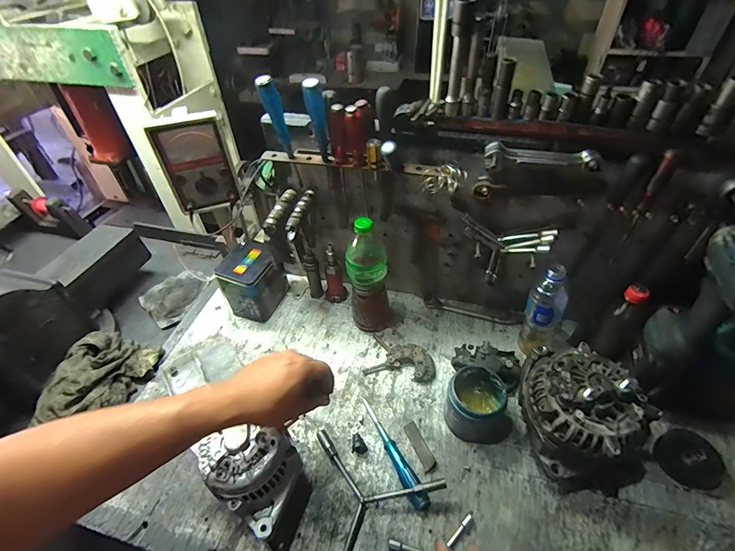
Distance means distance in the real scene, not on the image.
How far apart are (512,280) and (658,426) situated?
0.347 meters

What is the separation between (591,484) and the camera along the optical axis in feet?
1.895

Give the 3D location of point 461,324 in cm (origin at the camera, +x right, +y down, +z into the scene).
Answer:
(20.8, 10.9, 81.0)

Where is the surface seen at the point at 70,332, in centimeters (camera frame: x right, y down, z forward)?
(-62.4, 12.0, 76.8)

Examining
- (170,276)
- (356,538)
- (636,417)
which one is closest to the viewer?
(636,417)

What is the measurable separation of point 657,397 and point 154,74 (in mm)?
1477

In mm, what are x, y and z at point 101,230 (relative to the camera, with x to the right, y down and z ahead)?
(-660, -112, 908)

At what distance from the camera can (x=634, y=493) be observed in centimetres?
57.2

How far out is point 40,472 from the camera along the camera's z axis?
0.323 metres

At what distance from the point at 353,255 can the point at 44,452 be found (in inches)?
20.06

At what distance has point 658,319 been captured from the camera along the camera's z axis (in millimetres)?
598

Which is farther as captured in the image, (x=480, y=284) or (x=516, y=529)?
(x=480, y=284)

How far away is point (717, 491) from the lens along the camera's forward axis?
571 mm

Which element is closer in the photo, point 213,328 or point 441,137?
point 441,137

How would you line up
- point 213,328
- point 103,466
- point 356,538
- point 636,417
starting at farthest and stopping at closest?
point 213,328 → point 356,538 → point 636,417 → point 103,466

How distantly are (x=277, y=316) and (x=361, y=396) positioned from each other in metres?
0.283

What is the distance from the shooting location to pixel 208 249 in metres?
1.073

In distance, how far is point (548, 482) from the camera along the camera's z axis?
58.2 cm

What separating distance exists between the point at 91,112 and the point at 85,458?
126.0 cm

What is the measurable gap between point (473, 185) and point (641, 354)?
0.403m

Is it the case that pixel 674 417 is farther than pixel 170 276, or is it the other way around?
pixel 170 276

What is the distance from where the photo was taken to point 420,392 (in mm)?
701

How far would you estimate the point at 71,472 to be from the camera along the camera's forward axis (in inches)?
13.32
